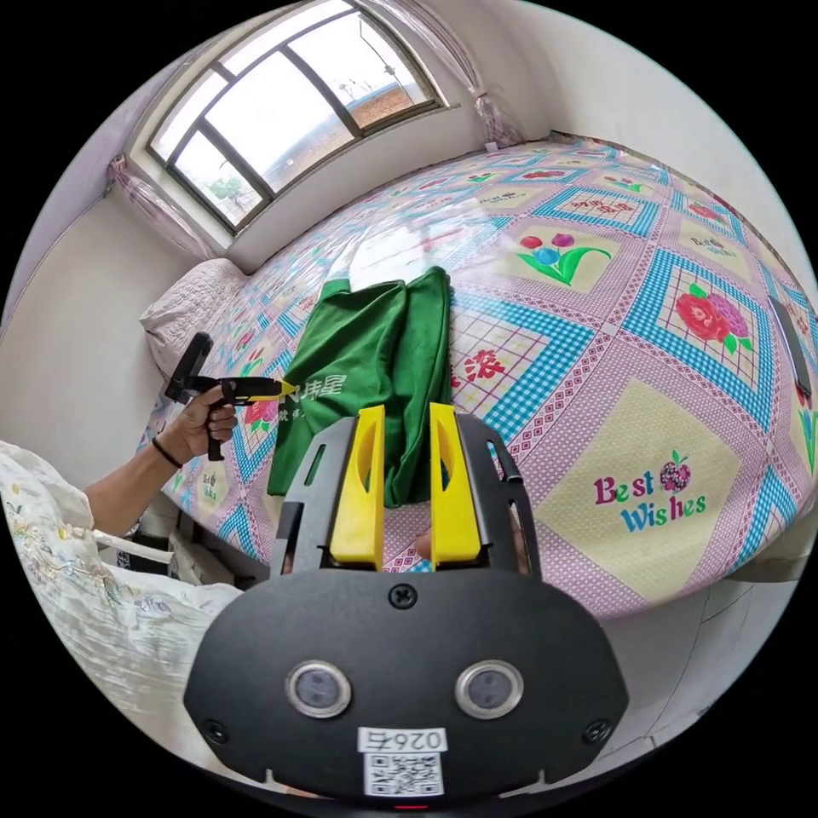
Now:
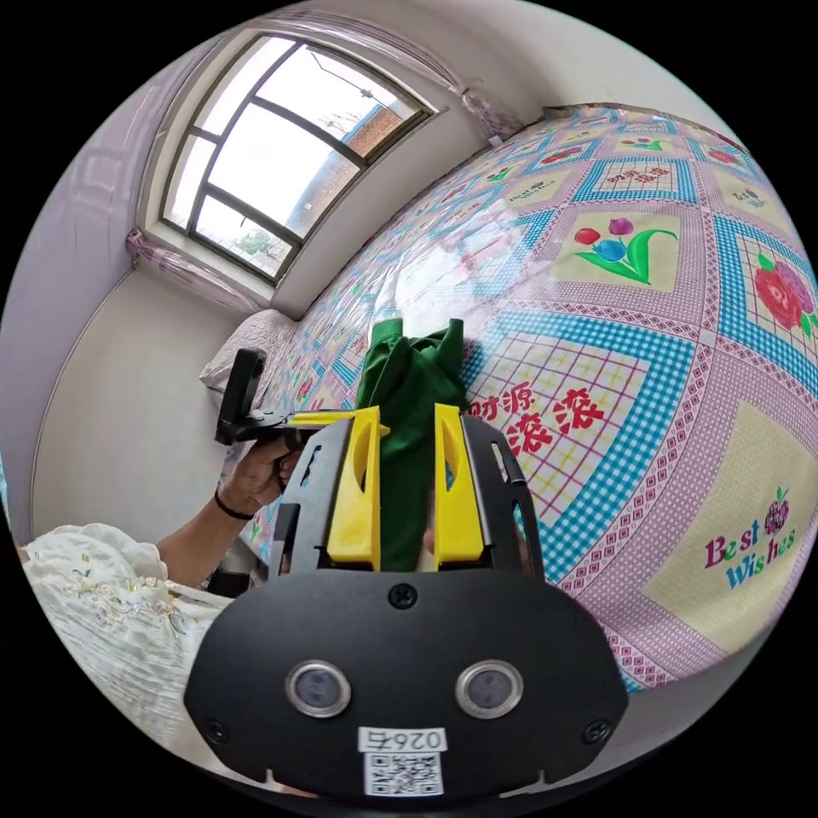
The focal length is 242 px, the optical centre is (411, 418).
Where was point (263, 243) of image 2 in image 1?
[234, 189]
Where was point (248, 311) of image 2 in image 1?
[201, 256]
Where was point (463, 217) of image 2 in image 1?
[434, 207]
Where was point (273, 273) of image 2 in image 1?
[235, 222]
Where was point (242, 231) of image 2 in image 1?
[218, 174]
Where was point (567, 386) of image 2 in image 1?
[479, 347]
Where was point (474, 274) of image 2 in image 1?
[427, 255]
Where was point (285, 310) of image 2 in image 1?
[239, 262]
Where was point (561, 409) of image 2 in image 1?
[471, 363]
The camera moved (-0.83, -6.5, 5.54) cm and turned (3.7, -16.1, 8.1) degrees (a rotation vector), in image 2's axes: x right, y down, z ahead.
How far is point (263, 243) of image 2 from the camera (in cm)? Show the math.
In image 1: (234, 189)
Lens distortion: too large to triangulate
Depth by eye ≈ 180.7 cm
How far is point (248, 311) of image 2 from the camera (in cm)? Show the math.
In image 1: (201, 256)
Lens distortion: too large to triangulate
Depth by eye ≈ 220.5 cm
